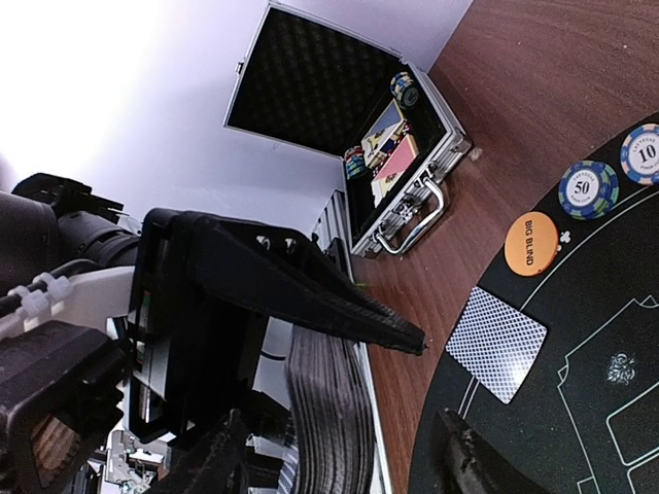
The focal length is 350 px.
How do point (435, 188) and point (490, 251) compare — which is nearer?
point (490, 251)

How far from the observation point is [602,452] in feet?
0.44

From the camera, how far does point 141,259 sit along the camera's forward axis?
11.1cm

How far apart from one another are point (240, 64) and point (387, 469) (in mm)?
522

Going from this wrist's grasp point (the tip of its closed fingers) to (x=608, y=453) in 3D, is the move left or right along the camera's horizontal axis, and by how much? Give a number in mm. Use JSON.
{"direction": "right", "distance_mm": 154}

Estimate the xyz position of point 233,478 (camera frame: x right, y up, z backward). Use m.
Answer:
(-0.028, -0.064, -0.078)

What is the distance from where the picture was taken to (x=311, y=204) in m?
0.67

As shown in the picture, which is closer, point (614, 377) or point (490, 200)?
point (614, 377)

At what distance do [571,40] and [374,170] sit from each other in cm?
30.7

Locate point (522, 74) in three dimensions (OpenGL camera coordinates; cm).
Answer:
(18.0, 16.3, -27.4)

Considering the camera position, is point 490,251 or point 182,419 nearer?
point 182,419

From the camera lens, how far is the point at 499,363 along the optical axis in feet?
0.75

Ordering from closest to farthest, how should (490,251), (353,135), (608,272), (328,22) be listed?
(608,272)
(490,251)
(328,22)
(353,135)

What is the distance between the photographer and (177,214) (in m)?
0.11

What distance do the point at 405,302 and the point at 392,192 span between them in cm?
12.0

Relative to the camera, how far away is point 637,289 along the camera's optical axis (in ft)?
0.48

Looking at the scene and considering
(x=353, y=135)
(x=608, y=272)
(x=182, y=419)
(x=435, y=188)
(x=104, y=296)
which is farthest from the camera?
(x=353, y=135)

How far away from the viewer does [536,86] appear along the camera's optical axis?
0.26 m

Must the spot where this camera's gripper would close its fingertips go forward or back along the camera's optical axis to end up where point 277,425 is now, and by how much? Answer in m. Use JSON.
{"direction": "forward", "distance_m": 0.053}

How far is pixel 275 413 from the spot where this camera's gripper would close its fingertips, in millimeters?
72

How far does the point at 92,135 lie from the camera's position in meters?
0.51

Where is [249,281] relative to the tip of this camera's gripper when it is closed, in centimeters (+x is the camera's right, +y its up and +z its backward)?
(-2.7, 4.3, -1.2)

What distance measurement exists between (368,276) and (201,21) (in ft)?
1.46

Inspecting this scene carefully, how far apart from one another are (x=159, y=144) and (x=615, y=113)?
0.63 meters

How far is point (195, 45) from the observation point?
0.44m

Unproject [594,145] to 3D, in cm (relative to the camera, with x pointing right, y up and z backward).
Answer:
(18.6, 7.1, -19.6)

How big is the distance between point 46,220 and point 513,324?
0.963ft
